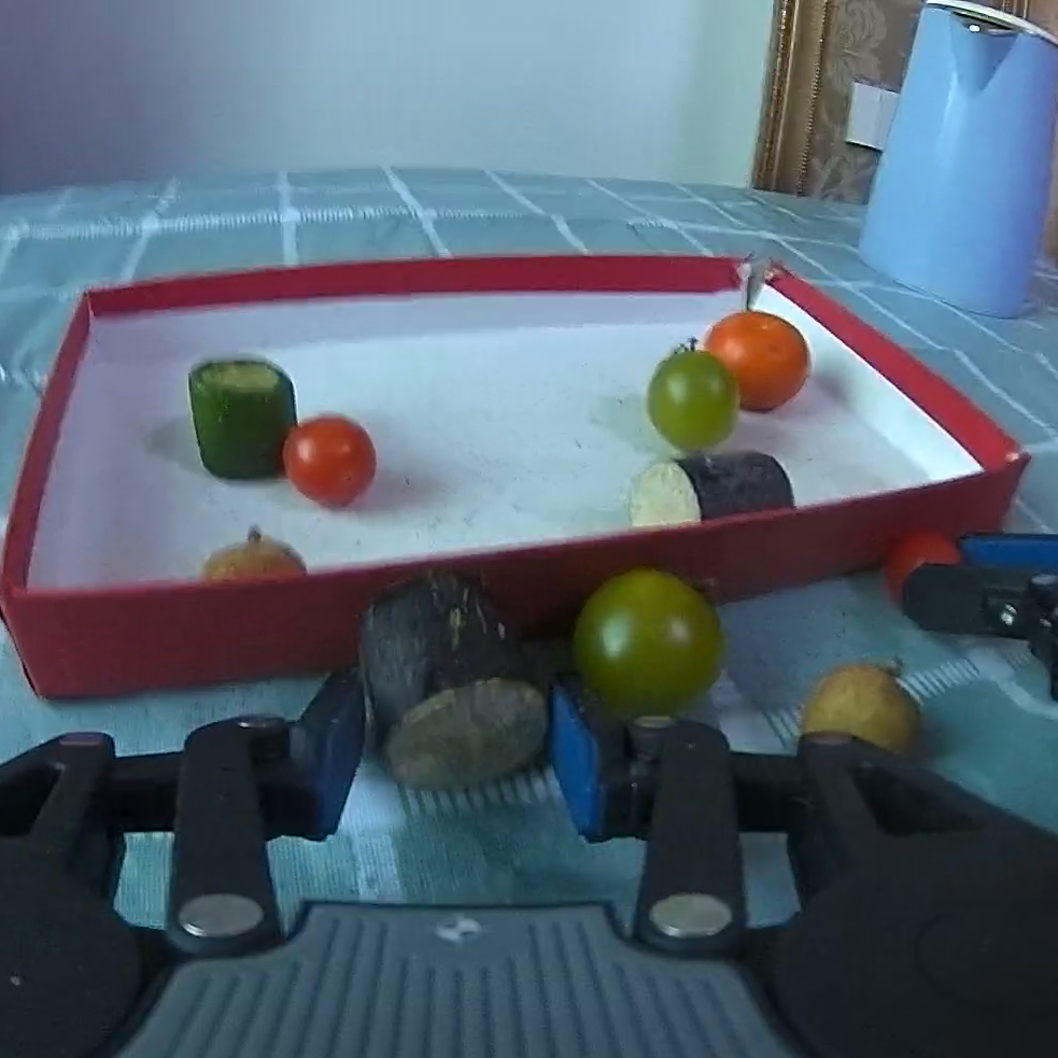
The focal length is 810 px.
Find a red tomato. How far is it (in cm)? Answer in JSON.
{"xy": [328, 461], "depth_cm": 22.4}
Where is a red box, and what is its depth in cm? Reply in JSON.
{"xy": [223, 633], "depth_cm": 16.0}
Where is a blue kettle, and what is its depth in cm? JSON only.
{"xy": [963, 160], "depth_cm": 46.3}
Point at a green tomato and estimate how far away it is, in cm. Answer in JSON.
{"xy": [646, 642], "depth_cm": 16.4}
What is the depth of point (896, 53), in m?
0.884
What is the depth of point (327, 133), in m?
1.102
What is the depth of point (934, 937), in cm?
5.0
